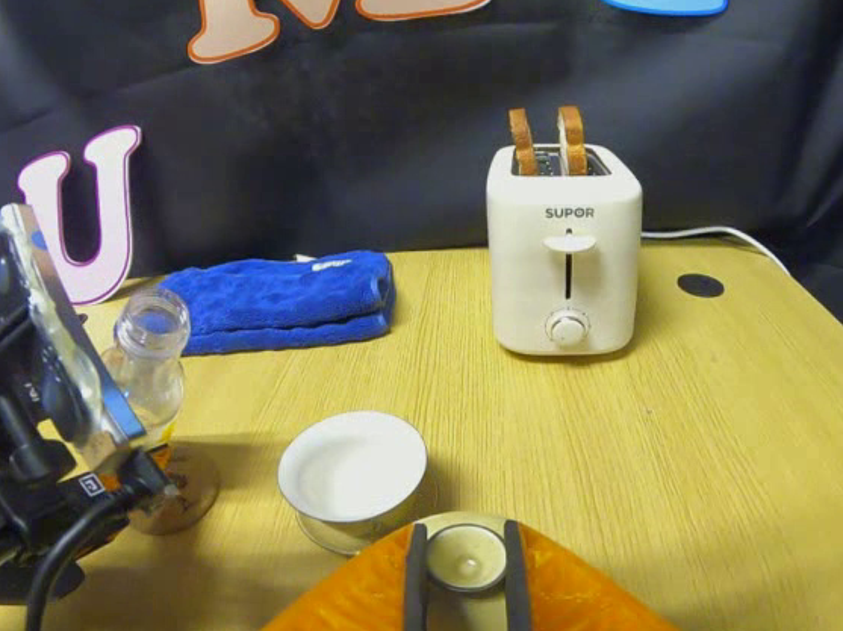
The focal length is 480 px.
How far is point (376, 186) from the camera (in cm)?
61.2
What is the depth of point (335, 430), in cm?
29.4
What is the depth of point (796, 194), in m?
0.534
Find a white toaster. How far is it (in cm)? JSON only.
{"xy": [565, 220], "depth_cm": 34.7}
